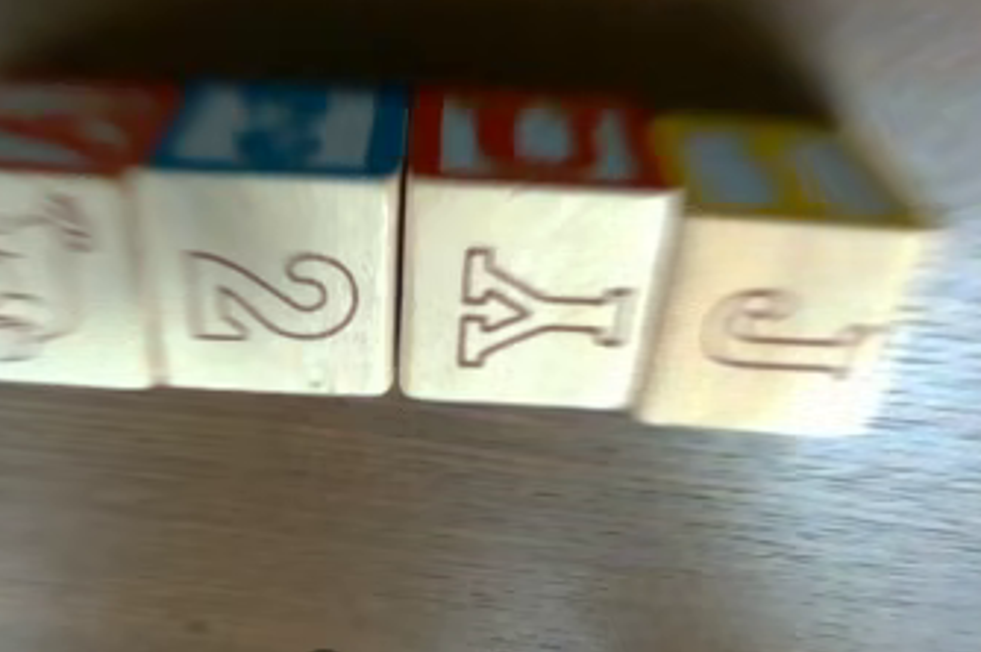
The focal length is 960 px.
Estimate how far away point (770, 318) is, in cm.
11.2
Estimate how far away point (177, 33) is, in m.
0.126
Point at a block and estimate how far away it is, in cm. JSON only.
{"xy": [265, 192], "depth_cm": 10.5}
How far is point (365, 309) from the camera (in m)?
0.114
